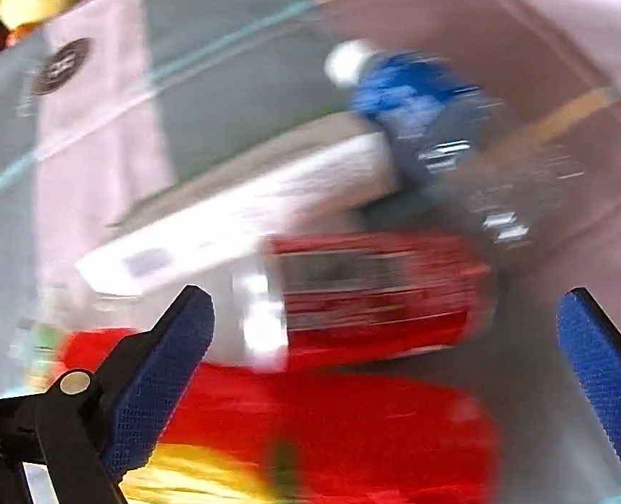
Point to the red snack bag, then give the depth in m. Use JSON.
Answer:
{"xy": [365, 453], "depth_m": 0.160}

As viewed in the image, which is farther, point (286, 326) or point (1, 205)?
point (1, 205)

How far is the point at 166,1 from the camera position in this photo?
1.279ft

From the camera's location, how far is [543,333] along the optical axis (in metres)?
0.20

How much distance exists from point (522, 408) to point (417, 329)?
8.1cm

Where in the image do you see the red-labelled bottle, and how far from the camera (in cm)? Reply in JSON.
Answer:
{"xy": [365, 303], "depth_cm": 16.5}

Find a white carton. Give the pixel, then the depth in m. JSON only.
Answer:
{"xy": [252, 203], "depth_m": 0.194}

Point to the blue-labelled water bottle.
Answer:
(437, 130)

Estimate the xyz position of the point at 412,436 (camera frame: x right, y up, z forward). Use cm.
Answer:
(3.8, -7.5, 16.4)

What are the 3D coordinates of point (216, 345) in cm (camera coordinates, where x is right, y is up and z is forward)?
(-5.4, -5.4, 24.5)

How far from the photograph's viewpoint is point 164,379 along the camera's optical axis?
0.300ft

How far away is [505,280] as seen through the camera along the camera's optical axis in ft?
0.72

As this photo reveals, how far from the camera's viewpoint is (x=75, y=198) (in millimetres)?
314

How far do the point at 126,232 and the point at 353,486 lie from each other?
14.7 centimetres

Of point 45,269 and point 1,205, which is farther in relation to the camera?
point 1,205

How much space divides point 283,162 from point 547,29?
0.779 feet

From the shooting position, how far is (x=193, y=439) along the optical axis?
16.0 cm

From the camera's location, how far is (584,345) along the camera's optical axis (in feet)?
0.29

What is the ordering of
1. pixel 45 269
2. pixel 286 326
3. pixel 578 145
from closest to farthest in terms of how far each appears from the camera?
pixel 286 326 < pixel 578 145 < pixel 45 269

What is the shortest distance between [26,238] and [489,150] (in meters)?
0.35

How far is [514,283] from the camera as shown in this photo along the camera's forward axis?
21.6cm
